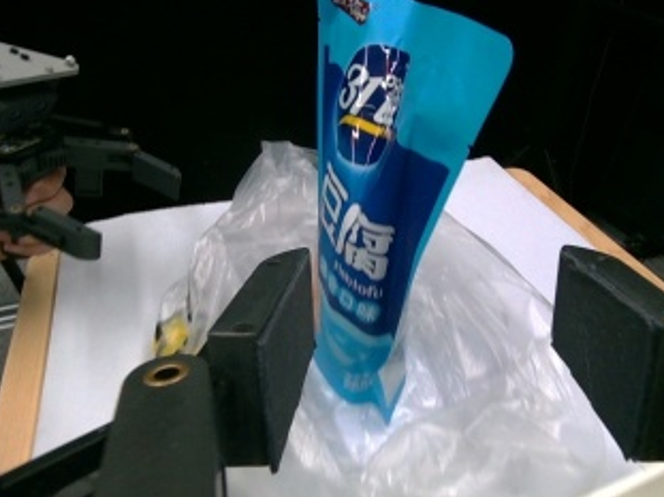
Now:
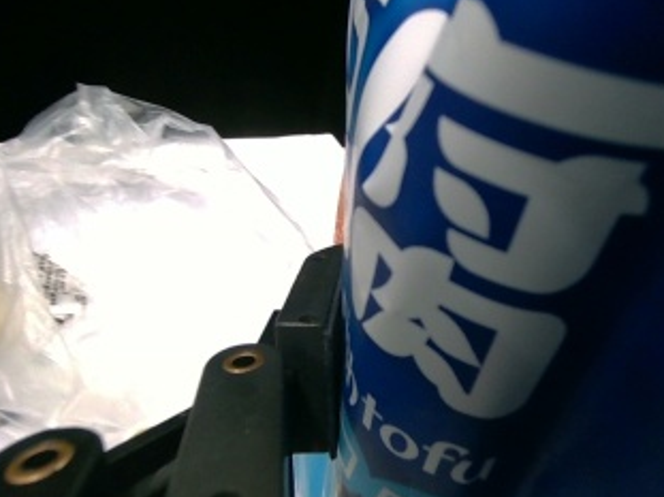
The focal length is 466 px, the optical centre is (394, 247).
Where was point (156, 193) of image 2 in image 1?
hidden
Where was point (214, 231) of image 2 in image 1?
hidden
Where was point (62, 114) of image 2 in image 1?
[255, 174]
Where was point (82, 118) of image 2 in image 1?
[277, 179]
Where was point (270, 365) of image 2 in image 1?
on the gripper
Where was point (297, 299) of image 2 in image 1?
on the gripper
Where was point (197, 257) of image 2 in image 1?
hidden
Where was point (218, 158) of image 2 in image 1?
hidden
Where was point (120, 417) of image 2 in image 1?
out of view
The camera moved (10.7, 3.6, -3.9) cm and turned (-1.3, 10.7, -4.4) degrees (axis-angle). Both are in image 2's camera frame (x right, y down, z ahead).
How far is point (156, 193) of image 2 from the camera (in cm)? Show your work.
Same point in image 1: hidden, so can't triangulate
Estimated depth ≈ 46.6 cm
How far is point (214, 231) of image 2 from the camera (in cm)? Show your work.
Same point in image 1: hidden, so can't triangulate
Estimated depth ≈ 45.2 cm
